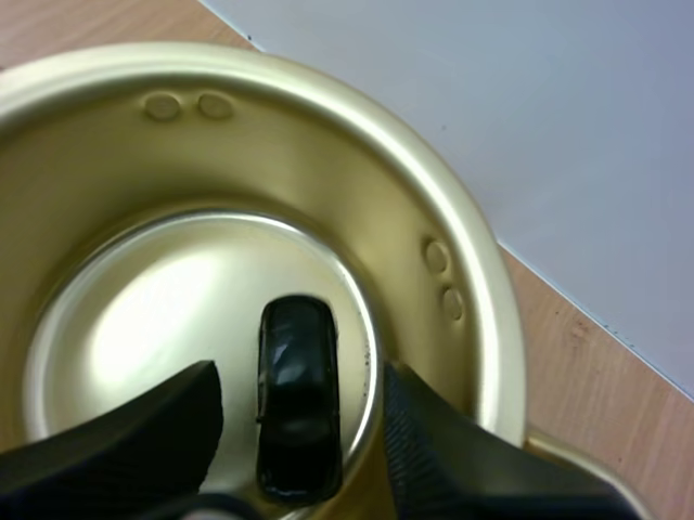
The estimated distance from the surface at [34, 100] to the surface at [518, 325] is 13.0cm.
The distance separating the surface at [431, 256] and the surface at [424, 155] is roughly 2.7cm.
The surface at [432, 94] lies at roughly 21.4cm from the camera.
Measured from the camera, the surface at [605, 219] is 20.8cm away.
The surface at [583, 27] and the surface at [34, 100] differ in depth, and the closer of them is the surface at [34, 100].
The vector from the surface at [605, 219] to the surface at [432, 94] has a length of 10.7cm.
